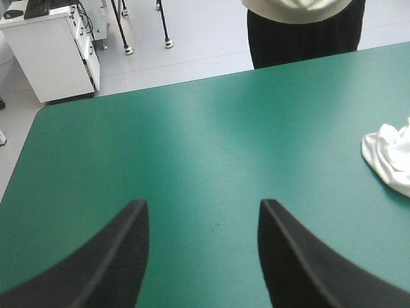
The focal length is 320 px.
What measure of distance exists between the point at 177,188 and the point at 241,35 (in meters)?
2.494

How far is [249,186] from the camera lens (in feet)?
1.701

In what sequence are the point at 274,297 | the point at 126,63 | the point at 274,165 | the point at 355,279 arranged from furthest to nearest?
the point at 126,63
the point at 274,165
the point at 274,297
the point at 355,279

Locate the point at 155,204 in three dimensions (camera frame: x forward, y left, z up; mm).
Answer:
(515, 76, -108)

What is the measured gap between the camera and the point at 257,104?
681 millimetres

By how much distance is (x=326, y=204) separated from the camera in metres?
0.475

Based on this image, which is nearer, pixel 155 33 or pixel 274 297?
pixel 274 297

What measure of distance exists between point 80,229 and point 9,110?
2285mm

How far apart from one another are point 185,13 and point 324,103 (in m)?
2.972

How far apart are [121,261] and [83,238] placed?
446 mm

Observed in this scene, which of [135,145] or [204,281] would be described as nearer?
[204,281]

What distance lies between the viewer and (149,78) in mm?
2456

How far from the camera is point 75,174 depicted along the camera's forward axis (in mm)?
594

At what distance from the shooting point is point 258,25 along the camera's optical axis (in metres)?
0.999

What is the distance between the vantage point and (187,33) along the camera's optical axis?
297.1 cm

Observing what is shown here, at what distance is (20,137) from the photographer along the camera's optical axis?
2117mm

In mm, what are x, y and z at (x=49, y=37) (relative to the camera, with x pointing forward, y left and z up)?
(2072, 988, 656)
